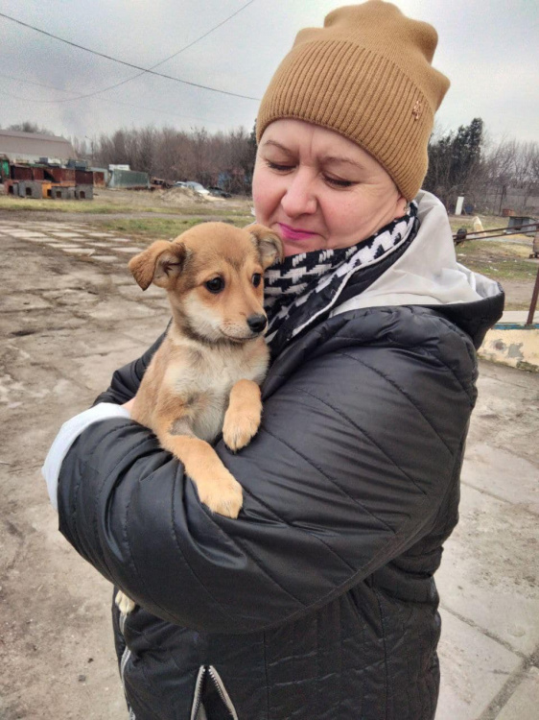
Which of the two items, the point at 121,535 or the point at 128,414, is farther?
the point at 128,414

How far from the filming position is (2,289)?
8.82 meters

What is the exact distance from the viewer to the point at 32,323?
723 centimetres

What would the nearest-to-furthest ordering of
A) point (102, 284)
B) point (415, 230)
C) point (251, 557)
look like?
point (251, 557)
point (415, 230)
point (102, 284)

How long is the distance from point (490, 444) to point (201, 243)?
3817 mm

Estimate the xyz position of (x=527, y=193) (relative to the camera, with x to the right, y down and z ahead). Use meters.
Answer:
(24.69, -15.96, 51.78)

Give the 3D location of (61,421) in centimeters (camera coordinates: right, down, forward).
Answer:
(-178, 53, 462)

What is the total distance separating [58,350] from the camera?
629cm

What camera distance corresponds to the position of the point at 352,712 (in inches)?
50.8

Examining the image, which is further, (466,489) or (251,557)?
(466,489)

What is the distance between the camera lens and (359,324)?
1204 millimetres

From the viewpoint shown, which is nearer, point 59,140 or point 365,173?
point 365,173

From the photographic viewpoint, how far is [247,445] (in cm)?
121

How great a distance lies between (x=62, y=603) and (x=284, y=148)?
2.55m

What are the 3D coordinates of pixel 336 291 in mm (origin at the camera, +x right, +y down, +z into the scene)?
(166, -171, 1349)

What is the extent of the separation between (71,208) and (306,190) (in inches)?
954

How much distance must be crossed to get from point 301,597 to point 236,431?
42cm

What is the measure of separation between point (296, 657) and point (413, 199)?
1.32 m

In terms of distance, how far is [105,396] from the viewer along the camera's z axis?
7.05ft

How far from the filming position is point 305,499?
3.42 feet

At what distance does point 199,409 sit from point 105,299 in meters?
7.34

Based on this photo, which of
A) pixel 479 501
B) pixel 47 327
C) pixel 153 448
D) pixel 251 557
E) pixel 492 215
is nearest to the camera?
pixel 251 557

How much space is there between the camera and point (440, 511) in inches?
52.1
